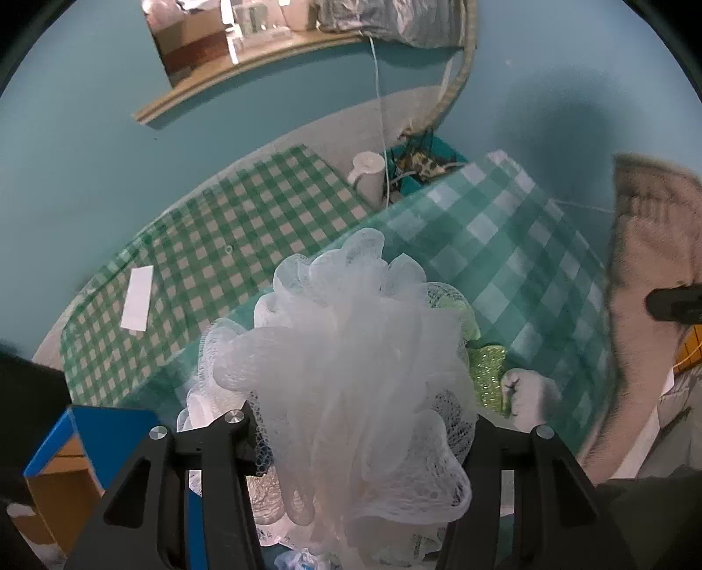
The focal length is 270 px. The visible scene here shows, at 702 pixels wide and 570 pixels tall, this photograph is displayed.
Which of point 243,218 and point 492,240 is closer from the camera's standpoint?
point 492,240

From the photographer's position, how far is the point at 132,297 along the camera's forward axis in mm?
605

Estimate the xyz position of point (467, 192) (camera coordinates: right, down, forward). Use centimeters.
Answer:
(14.7, -12.8, 29.7)

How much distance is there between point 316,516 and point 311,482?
15mm

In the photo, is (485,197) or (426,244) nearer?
(426,244)

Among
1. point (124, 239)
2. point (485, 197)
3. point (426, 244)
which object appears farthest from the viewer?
point (124, 239)

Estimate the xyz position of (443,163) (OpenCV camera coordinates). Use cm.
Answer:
(45.7, -64.0, 113.8)

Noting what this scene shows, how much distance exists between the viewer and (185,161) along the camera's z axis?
1.867ft

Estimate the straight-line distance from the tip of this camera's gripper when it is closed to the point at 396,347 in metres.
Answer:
0.04

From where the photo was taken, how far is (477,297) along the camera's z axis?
25.0 centimetres

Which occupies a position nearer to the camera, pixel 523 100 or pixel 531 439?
pixel 531 439

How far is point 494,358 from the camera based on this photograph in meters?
0.22

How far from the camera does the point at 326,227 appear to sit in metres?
0.67

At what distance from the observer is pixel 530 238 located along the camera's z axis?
275 millimetres

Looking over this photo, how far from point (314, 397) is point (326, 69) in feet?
2.80

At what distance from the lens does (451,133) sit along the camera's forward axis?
1.05 m

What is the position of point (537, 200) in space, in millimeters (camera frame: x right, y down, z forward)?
(267, -134, 296)

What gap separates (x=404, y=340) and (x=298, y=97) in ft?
2.67

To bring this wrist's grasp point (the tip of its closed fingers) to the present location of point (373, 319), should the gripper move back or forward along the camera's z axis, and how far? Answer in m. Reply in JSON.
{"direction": "back", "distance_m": 0.029}

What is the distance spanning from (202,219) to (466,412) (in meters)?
0.81

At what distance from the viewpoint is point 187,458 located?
62mm

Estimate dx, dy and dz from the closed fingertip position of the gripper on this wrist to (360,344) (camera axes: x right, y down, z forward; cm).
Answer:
(0.4, -1.7, -3.5)

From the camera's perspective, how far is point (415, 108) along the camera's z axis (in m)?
0.94

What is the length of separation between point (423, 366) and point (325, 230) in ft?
2.02

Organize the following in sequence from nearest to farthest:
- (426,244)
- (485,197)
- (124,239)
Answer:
(426,244) → (485,197) → (124,239)

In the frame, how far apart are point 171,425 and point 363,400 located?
23.6cm

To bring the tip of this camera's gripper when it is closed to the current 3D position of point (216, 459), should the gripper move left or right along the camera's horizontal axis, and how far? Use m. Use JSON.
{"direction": "left", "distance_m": 0.037}
